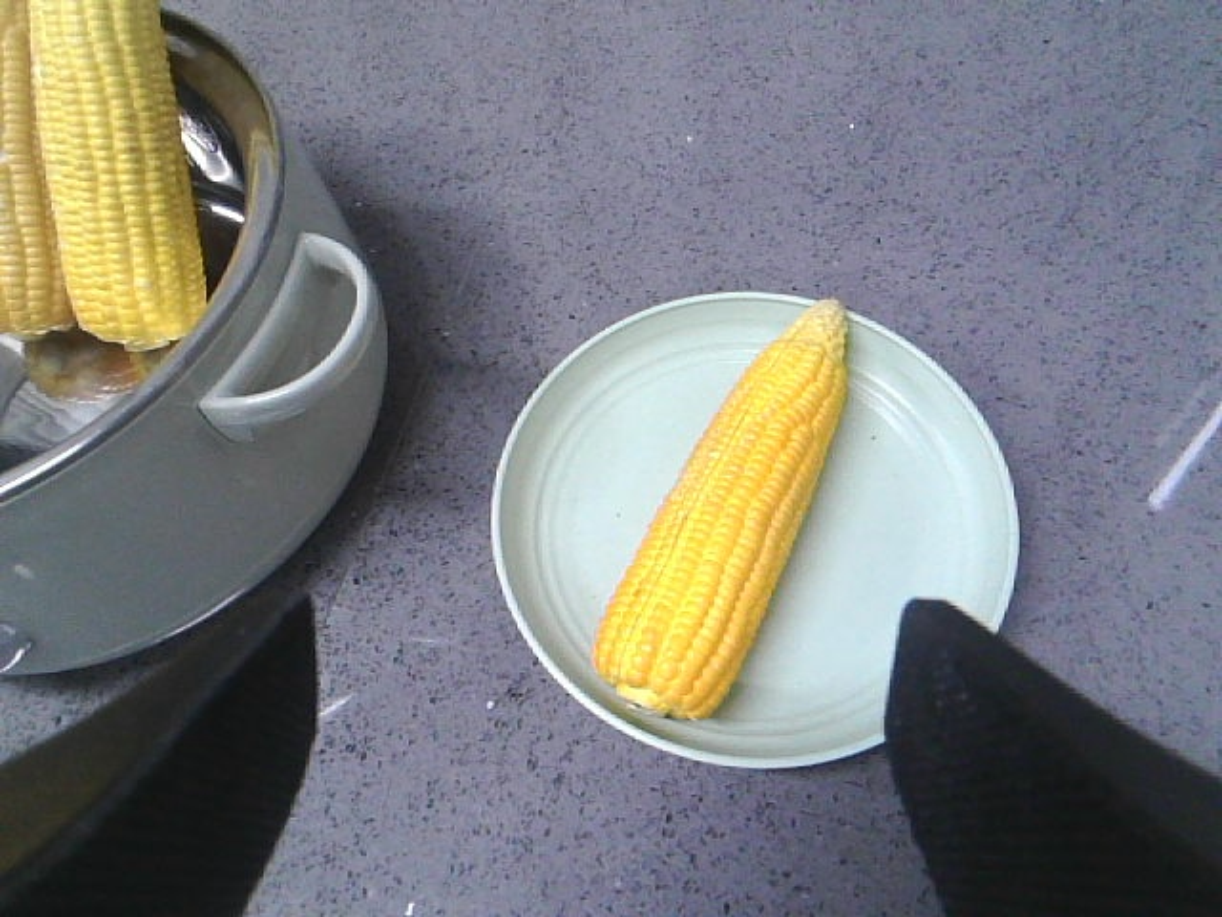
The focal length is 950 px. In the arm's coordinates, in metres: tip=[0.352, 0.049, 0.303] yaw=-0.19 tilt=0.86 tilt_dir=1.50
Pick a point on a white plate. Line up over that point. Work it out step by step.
White plate: at (913, 516)
Spot straight below the gripper: (690, 834)
Offset right in the image ~ 0.090 m
Offset up in the image ~ 0.113 m
Image right, in the arm's axes = (cos(yaw), sin(yaw)) = (cos(-0.19), sin(-0.19)) = (0.982, -0.189)
Image up, in the arm's axes = (-sin(yaw), cos(yaw)) = (0.189, 0.982)
Move = offset right * image right + offset up * image up = 0.090 * (0.982, -0.189) + 0.113 * (0.189, 0.982) = (0.110, 0.094) m
New position = tip + move = (0.352, 0.049) + (0.110, 0.094) = (0.462, 0.143) m
Distance to move = sqrt(0.110**2 + 0.094**2) = 0.145 m
Lined up already (within 0.02 m)? 0.145 >= 0.02, so no
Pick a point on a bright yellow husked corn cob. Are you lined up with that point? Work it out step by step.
Bright yellow husked corn cob: at (694, 593)
Spot straight below the gripper: (690, 834)
Offset right in the image ~ 0.006 m
Offset up in the image ~ 0.071 m
Image right, in the arm's axes = (cos(yaw), sin(yaw)) = (cos(-0.19), sin(-0.19)) = (0.982, -0.189)
Image up, in the arm's axes = (-sin(yaw), cos(yaw)) = (0.189, 0.982)
Move = offset right * image right + offset up * image up = 0.006 * (0.982, -0.189) + 0.071 * (0.189, 0.982) = (0.019, 0.069) m
New position = tip + move = (0.352, 0.049) + (0.019, 0.069) = (0.371, 0.118) m
Distance to move = sqrt(0.019**2 + 0.069**2) = 0.072 m
Lined up (within 0.02 m)? 0.072 >= 0.02, so no
